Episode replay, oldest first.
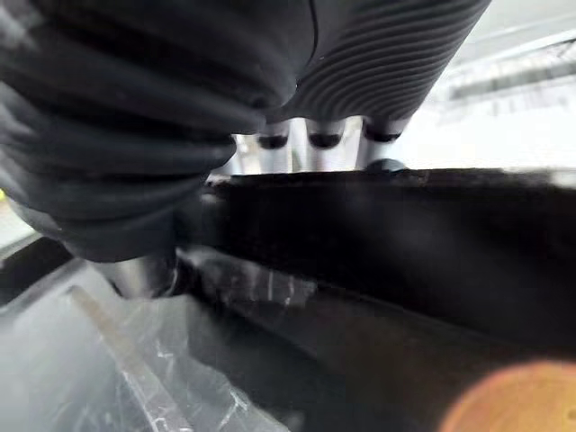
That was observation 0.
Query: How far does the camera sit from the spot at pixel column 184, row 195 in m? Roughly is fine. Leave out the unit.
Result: 0.07
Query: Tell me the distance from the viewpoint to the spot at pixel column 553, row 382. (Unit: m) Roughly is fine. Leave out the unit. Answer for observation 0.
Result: 0.07
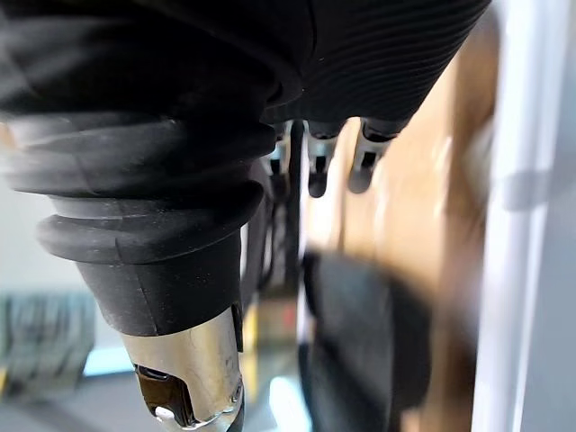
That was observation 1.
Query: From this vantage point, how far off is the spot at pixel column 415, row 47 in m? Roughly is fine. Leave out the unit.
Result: 0.06
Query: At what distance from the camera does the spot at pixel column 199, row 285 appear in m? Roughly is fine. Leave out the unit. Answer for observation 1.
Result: 0.07
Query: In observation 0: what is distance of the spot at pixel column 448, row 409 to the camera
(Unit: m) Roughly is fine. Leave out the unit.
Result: 0.06
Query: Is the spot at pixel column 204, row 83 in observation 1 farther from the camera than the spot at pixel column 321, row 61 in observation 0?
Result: No
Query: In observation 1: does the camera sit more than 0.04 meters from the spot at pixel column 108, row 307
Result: Yes
